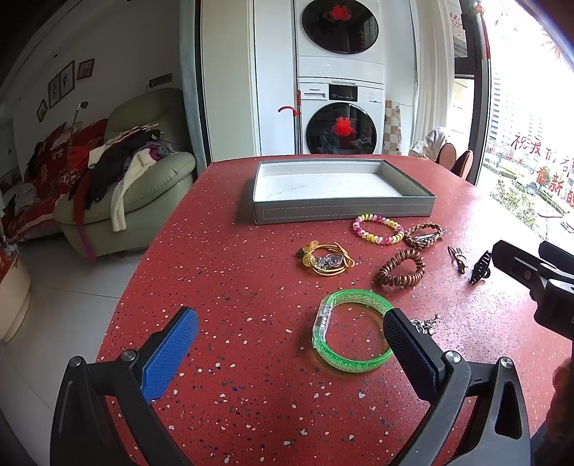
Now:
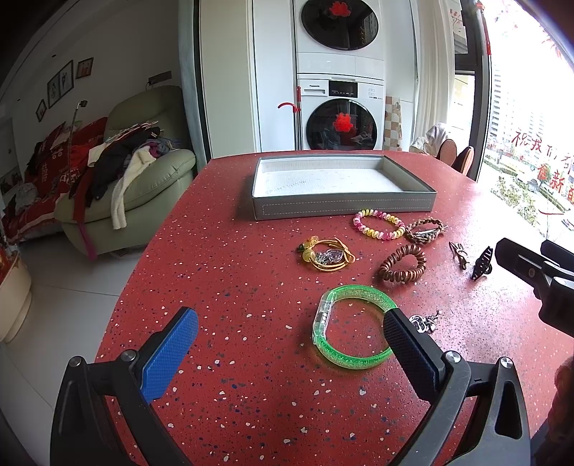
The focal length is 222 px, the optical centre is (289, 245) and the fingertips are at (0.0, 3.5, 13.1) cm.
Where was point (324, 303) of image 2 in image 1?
[324, 307]
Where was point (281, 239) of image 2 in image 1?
[281, 243]
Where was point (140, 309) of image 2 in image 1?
[140, 311]
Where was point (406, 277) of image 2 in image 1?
[405, 281]
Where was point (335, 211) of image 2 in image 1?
[334, 216]
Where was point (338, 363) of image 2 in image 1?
[337, 366]
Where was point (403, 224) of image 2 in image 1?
[402, 229]
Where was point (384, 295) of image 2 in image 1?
[382, 300]
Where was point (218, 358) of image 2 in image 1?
[219, 361]
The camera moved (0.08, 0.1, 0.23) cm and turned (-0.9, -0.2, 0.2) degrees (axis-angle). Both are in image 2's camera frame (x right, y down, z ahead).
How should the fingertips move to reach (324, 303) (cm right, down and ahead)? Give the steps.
Match in image 1: (324, 307)
Lens distortion: small
Without the rotation = (324, 307) rotated by (0.9, 0.2, -0.2) degrees = (325, 303)
Parallax in x = 325 - 324 = 1 px, too small to triangulate
Depth by eye ~ 17.4 cm
Right of the camera ~ 2.9 cm
Down from the camera ~ 4.7 cm
Offset = (right, down, depth) - fingertips = (2.9, 4.7, 17.4) - (0.0, 3.5, 13.1) = (2.9, 1.2, 4.3) cm
Between the fingers? no
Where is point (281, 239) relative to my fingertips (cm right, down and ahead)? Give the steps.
Match in image 1: (281, 243)
Lens distortion: small
Without the rotation = (281, 243) rotated by (0.9, 0.2, -0.2) degrees = (282, 240)
Parallax in x = 282 - 281 = 1 px, too small to triangulate
Depth by eye ~ 27.1 cm
Right of the camera = (x - centre x) * depth / focal length = (281 - 289) * 27.1 / 222 = -1.0 cm
Down from the camera = (y - centre y) * depth / focal length = (239 - 245) * 27.1 / 222 = -0.7 cm
Offset = (right, down, depth) - fingertips = (-1.0, -0.7, 27.1) - (0.0, 3.5, 13.1) = (-1.0, -4.2, 14.0) cm
Between the fingers? no
